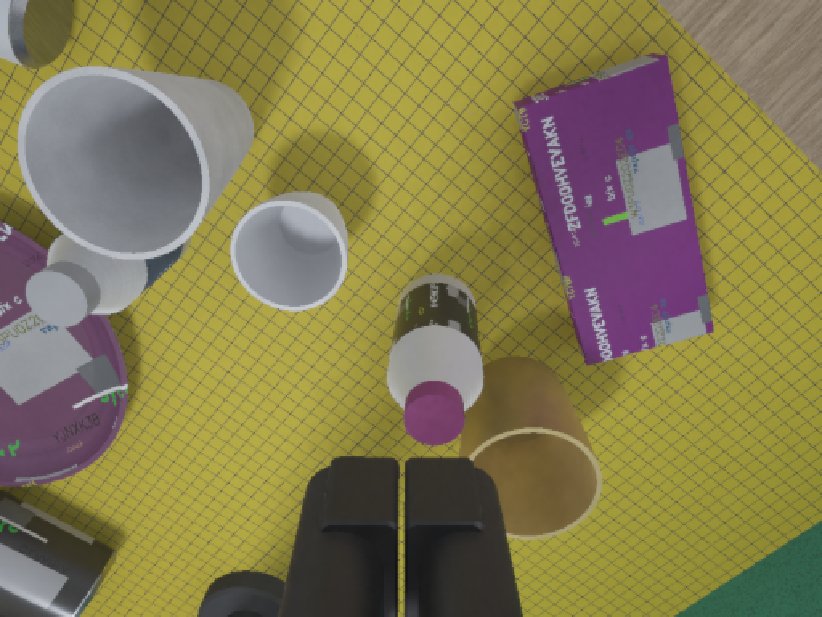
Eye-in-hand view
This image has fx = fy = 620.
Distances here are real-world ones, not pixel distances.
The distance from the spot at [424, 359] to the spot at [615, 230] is 13.9cm.
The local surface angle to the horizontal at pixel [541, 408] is 87°.
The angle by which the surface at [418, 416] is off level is 0°.
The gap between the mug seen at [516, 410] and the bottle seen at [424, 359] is 2.1cm.
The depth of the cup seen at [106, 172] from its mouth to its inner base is 11.4cm.
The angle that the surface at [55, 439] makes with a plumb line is 67°.
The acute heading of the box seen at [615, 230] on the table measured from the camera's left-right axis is 71°.
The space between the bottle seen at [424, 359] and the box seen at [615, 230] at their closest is 5.7cm.
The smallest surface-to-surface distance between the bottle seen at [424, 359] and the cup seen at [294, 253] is 4.2cm.
